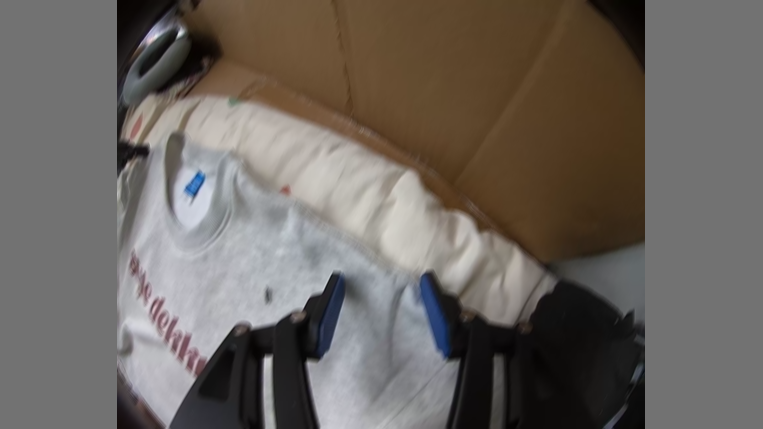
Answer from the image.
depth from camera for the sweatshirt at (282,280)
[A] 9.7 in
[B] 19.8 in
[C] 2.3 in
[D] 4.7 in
D
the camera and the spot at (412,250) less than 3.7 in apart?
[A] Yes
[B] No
B
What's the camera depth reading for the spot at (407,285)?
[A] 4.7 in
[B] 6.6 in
A
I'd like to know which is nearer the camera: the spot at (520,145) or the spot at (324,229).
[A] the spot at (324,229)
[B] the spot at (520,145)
B
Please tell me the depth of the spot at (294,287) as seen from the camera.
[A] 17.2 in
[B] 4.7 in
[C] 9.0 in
B
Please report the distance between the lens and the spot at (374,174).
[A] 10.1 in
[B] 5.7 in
B
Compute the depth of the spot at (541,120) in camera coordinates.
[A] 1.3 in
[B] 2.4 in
B
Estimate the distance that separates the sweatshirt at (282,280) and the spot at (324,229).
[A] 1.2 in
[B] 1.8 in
B
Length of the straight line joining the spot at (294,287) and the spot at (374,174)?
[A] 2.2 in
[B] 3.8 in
B
